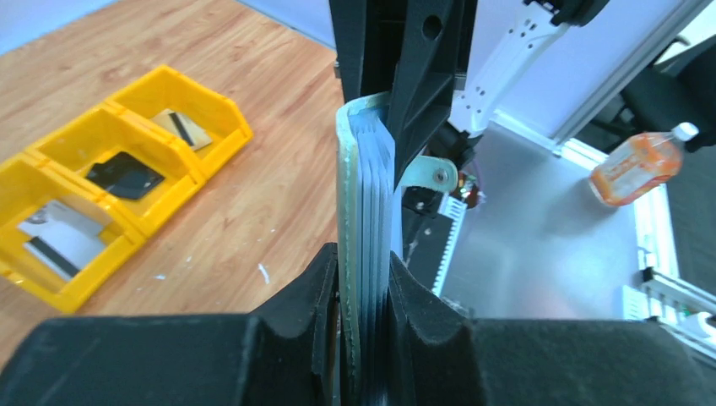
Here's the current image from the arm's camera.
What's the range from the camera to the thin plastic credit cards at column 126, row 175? The photo places the thin plastic credit cards at column 126, row 175 at a depth of 55.2 cm.
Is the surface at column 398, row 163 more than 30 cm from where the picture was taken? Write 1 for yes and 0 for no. 0
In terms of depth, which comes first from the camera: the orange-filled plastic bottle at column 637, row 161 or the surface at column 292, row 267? Of the surface at column 292, row 267 and the orange-filled plastic bottle at column 637, row 161, the one nearer the lens is the surface at column 292, row 267.
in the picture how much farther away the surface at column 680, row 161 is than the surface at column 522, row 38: The camera's distance to the surface at column 680, row 161 is greater than its distance to the surface at column 522, row 38 by 20.3 cm.
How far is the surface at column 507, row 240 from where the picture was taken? Measured from the camera, the surface at column 507, row 240 is 68.1 cm away.
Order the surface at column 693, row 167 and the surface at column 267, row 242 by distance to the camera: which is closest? In this photo, of the surface at column 693, row 167 and the surface at column 267, row 242, the one closer to the camera is the surface at column 267, row 242.
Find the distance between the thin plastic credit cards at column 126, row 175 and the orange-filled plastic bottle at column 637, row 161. As the crow flies, the thin plastic credit cards at column 126, row 175 to the orange-filled plastic bottle at column 637, row 161 is 91.9 cm.
